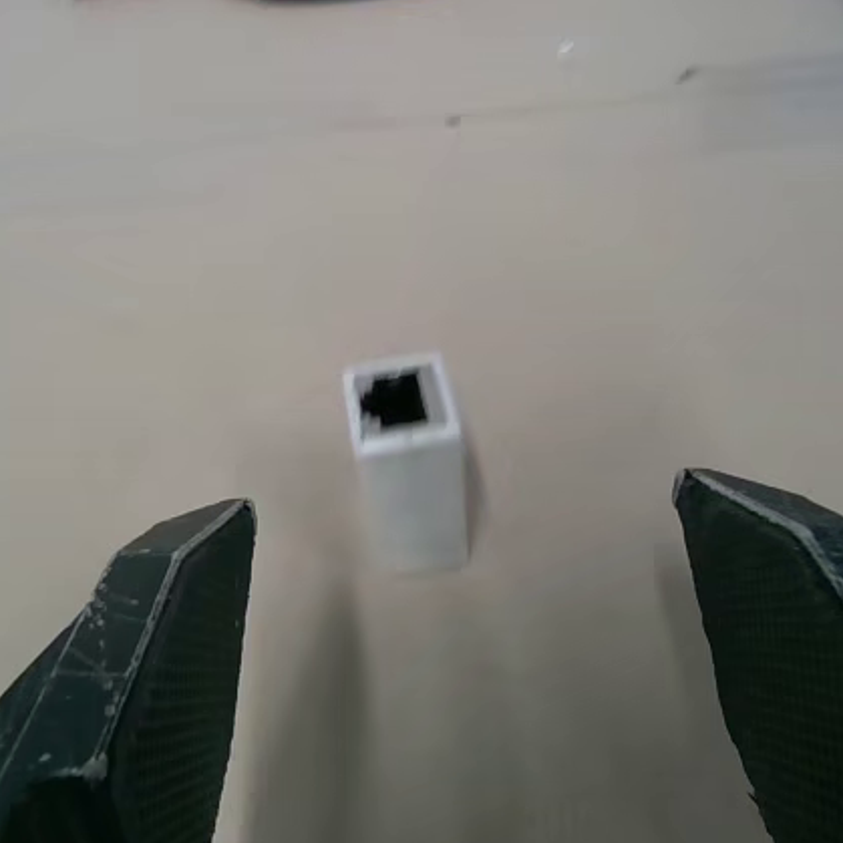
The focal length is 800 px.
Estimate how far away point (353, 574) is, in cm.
13.0
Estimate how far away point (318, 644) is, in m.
0.12
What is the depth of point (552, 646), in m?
0.12
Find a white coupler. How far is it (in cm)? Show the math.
Location: (409, 455)
Edge pixels: (360, 476), (467, 455)
Size in pixels = √((467 − 360)² + (476 − 455)²) = 109 px
True size ≈ 1.5 cm
Depth = focal length × true size / size in pixels = 800 × 1.5 / 109 = 11.0 cm
